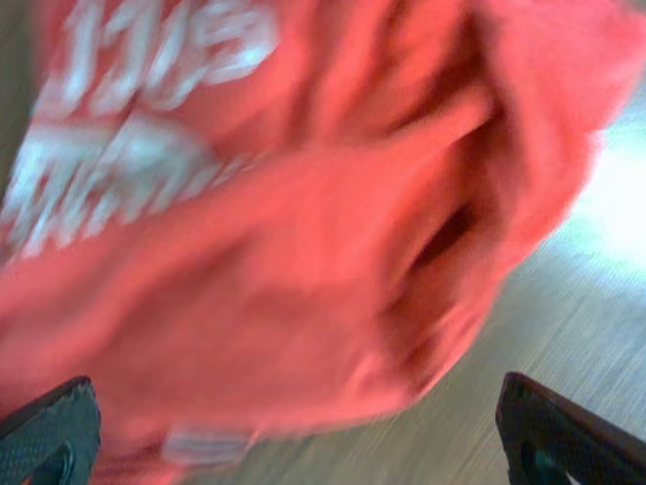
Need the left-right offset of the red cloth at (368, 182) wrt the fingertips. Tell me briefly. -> 1.3 inches right, roughly.
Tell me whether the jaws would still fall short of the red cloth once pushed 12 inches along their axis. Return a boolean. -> False
